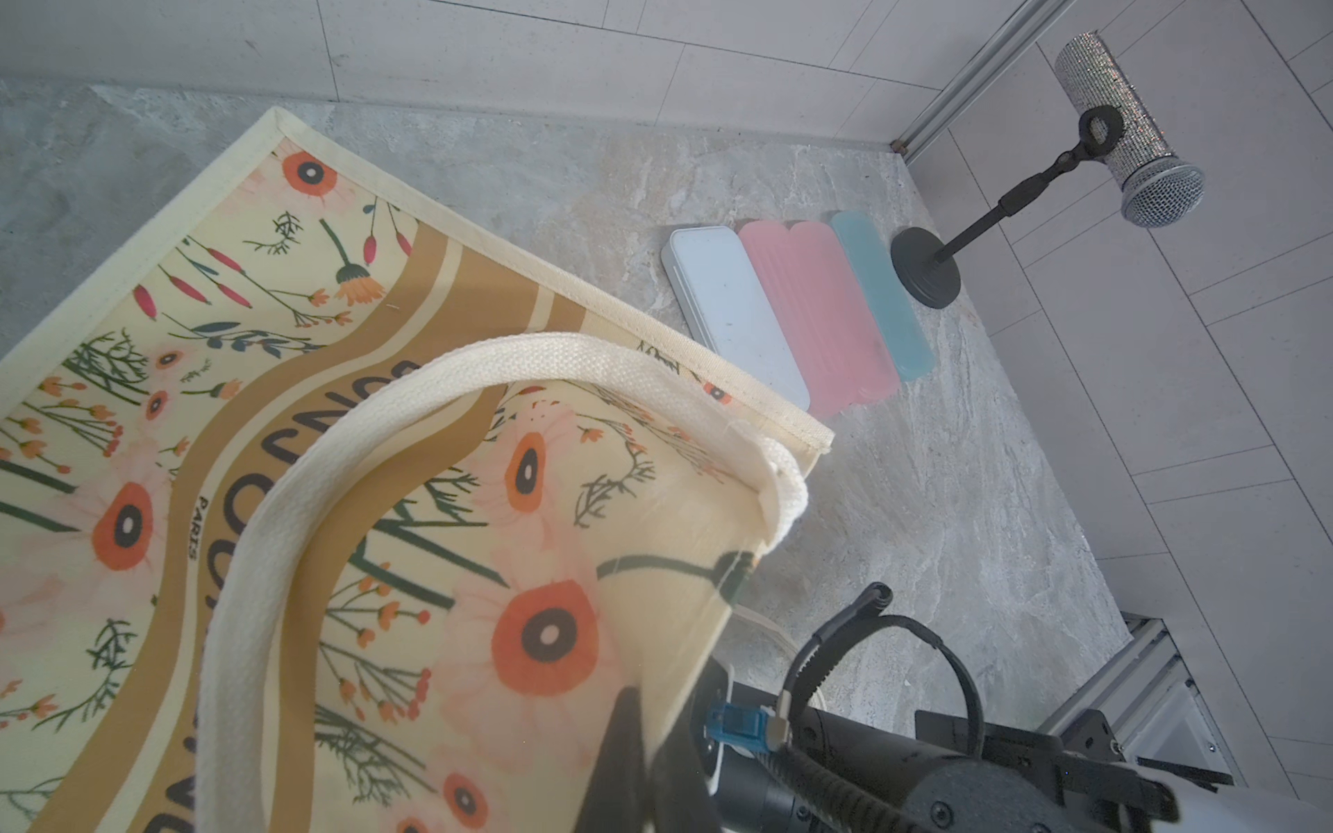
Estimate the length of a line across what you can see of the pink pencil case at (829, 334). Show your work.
Actual span ≈ 20.8 cm
Edges: (787, 228), (857, 403)
Span in the image = sqrt((857 - 787)^2 + (403 - 228)^2) = 188 px
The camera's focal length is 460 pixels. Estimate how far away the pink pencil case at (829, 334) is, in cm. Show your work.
Depth = focal length * actual span / span in the image = 460 * 20.8 / 188 = 50.9 cm
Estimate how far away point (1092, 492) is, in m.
0.65
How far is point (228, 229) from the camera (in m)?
0.25
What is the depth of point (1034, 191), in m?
0.52
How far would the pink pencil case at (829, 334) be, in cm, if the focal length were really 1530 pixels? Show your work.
Depth = focal length * actual span / span in the image = 1530 * 20.8 / 188 = 169.3 cm
